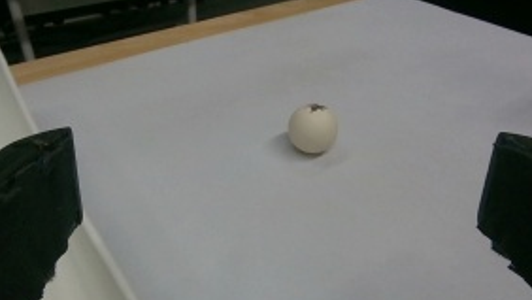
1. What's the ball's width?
about 3.8 centimeters
